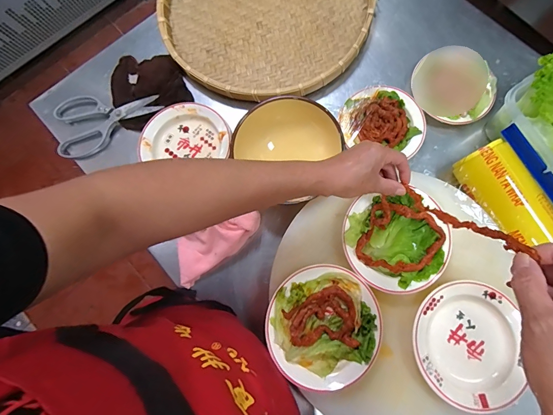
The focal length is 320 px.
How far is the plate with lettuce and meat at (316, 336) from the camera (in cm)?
46.2
